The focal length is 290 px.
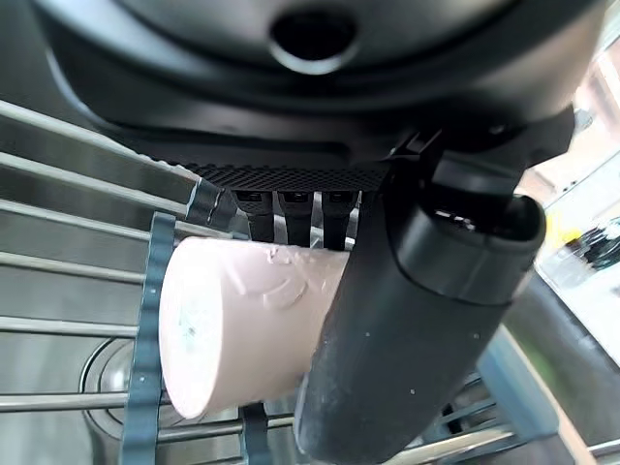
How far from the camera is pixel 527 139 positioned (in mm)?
56

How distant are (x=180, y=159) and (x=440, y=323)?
0.07 m

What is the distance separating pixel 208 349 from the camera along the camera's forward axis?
89mm

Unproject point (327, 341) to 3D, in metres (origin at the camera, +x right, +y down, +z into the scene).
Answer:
(0.001, 0.027, 0.080)

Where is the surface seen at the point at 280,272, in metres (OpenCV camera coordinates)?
(-0.015, 0.010, 0.100)

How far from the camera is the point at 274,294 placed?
0.316 feet

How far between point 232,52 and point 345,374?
2.84 inches

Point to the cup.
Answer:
(242, 320)

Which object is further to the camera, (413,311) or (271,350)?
(271,350)

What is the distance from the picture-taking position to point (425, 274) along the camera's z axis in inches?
2.40

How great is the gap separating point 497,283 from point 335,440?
67mm

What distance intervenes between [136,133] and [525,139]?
0.08 metres

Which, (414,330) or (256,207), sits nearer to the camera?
(414,330)

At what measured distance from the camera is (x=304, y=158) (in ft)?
0.21

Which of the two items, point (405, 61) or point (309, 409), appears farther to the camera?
point (309, 409)

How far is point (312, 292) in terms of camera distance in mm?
102

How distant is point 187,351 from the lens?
3.88 inches

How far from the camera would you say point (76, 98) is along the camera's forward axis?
51mm
